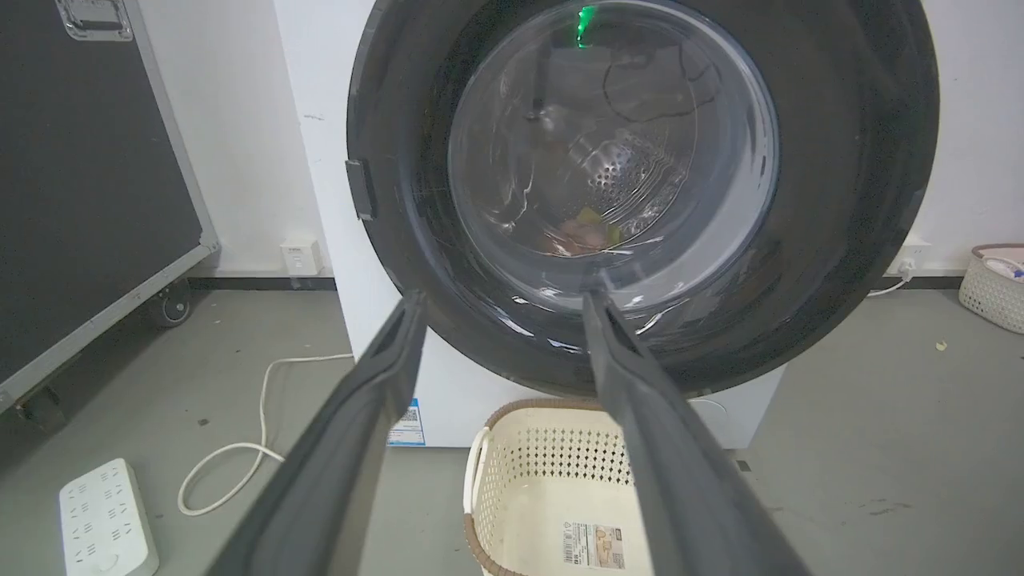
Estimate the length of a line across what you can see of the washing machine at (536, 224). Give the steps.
Physical size ~ 57.4 cm
Edge pixels: (323, 224), (910, 224)
Size in pixels = 910 - 323 = 587 px
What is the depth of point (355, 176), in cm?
38.8
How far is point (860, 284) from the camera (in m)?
0.352
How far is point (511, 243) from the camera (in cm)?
48.5
